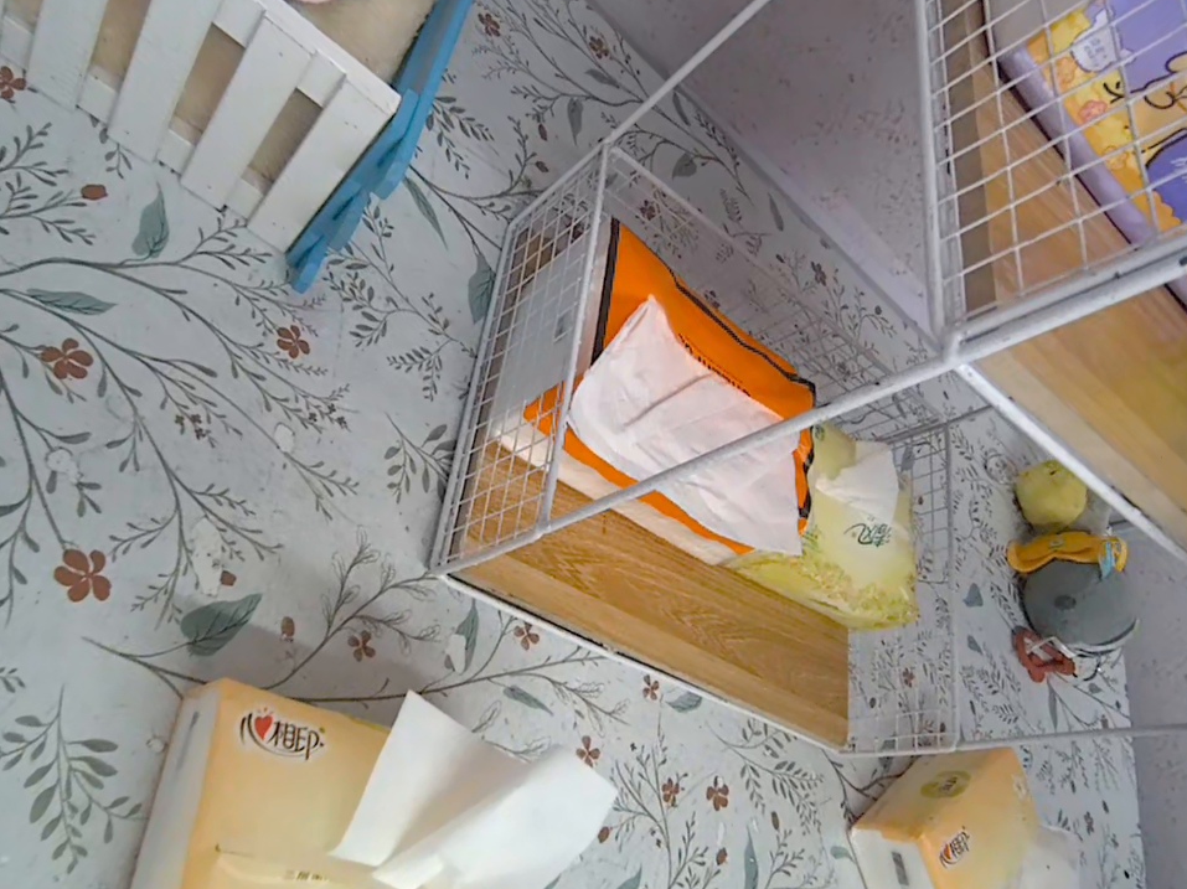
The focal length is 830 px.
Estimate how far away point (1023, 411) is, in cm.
20.0
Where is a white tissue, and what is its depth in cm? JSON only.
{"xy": [470, 822], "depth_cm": 26.3}
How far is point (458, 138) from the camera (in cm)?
44.8
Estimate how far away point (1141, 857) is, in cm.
73.5
